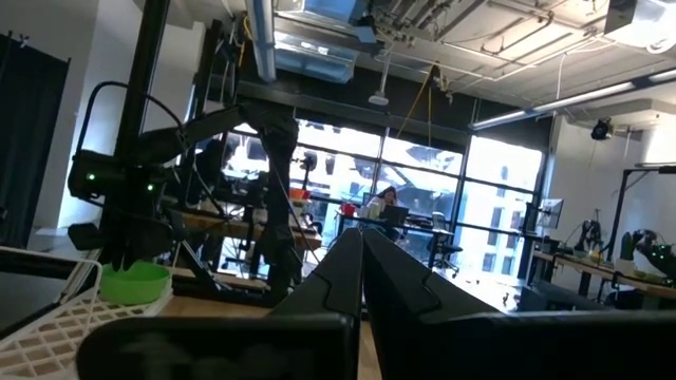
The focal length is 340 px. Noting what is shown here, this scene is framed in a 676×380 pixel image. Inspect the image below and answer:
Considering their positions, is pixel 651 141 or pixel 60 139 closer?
pixel 60 139

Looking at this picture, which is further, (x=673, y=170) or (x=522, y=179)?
(x=522, y=179)

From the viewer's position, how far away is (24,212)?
3.12 metres

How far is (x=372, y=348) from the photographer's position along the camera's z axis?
0.65 metres

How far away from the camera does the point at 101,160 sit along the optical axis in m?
0.54

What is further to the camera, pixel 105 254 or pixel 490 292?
pixel 490 292

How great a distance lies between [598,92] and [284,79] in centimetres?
361.2

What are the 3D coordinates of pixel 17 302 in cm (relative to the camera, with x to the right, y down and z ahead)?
(-51.5, 18.5, 55.4)

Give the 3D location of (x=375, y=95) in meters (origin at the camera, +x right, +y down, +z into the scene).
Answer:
(0.538, -1.252, 4.646)

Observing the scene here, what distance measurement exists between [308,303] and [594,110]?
5407 millimetres

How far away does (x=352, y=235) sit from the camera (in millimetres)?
98

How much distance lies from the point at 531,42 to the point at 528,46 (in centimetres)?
5.9

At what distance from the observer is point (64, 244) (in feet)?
10.93

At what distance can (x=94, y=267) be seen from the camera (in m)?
0.65

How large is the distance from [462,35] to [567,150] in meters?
2.25

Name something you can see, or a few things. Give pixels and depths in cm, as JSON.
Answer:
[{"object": "seated person", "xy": [377, 203], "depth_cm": 426.6}]

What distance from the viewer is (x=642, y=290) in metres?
2.47

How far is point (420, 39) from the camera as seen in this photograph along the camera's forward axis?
3.74 metres
